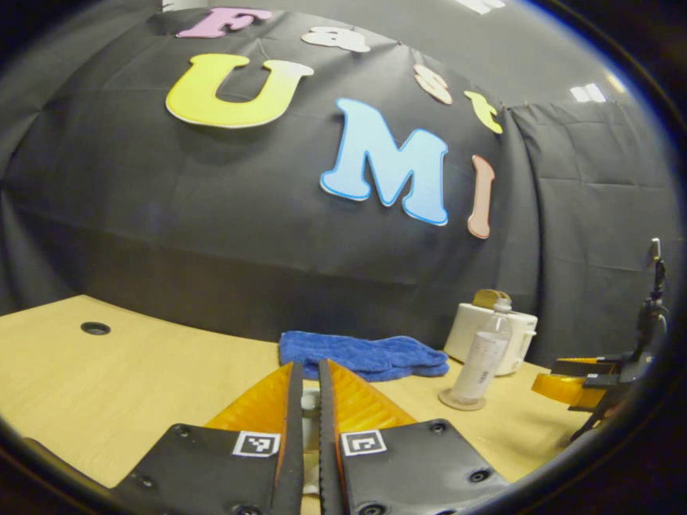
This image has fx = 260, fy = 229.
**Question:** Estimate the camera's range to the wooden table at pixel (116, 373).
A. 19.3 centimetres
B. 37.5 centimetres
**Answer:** A

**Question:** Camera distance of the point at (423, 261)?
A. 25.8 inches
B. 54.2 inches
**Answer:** A

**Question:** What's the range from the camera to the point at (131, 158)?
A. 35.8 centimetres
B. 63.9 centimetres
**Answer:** A

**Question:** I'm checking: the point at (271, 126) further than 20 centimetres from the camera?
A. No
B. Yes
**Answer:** B

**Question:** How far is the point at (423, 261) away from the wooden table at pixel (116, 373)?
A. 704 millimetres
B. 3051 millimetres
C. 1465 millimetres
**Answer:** A

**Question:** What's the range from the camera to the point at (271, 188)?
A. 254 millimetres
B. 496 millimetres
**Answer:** B

